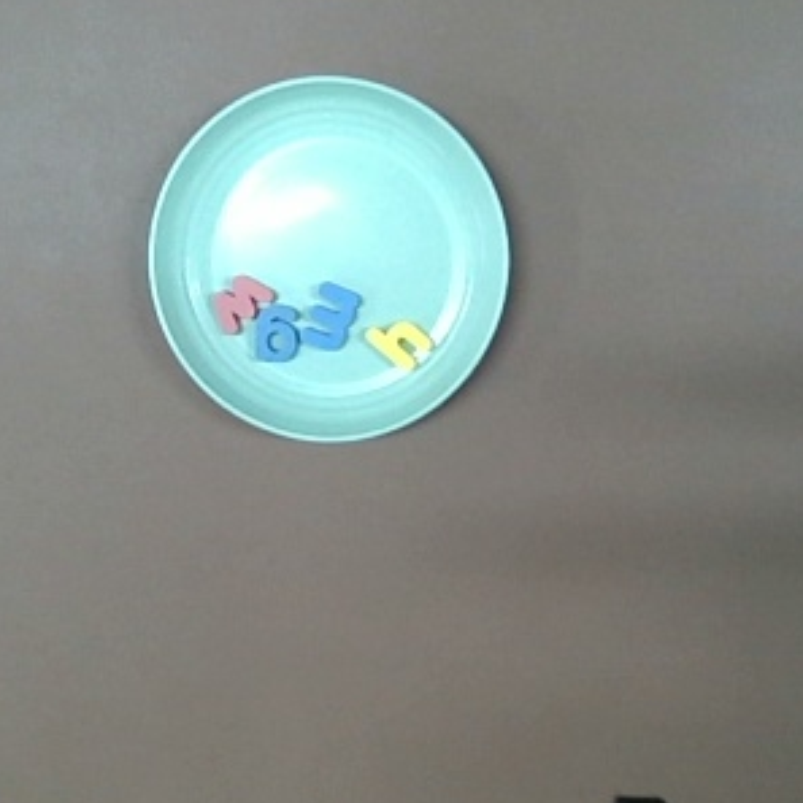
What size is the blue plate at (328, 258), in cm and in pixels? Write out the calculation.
Real size ≈ 20.0 cm
Edges: (328, 77), (328, 442)
Size in pixels = 442 - 77 = 365 px
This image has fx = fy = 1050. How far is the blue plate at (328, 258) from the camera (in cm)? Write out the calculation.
Depth = focal length × real size / size in pixels = 1050 × 20.0 / 365 = 57.5 cm
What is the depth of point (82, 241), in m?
0.606
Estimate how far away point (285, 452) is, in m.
0.627
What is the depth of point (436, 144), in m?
0.573
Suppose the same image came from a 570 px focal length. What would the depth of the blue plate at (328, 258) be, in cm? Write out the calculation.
Depth = focal length × real size / size in pixels = 570 × 20.0 / 365 = 31.2 cm
